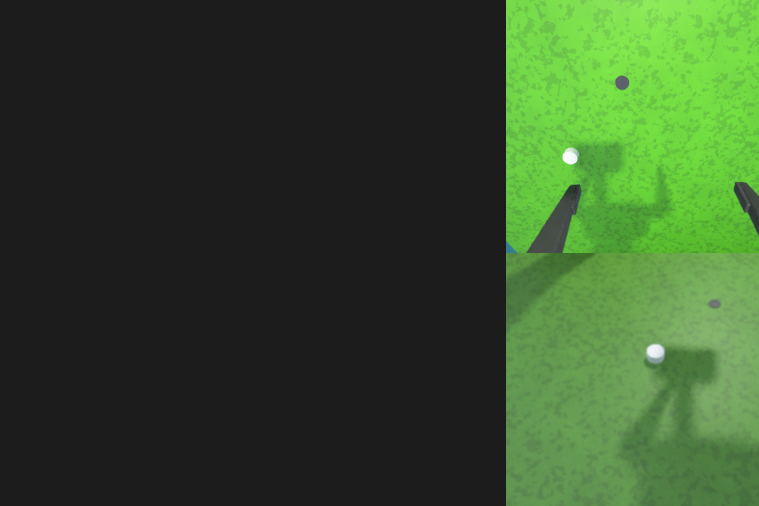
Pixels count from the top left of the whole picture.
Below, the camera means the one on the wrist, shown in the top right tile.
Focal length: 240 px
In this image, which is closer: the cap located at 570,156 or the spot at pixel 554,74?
The spot at pixel 554,74.

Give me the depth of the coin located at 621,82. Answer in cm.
39.1 cm.

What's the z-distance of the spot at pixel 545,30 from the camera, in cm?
35.7 cm.

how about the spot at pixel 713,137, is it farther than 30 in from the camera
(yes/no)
No.

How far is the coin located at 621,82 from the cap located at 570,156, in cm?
17.4 cm.

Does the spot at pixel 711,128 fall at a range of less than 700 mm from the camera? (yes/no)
Yes.

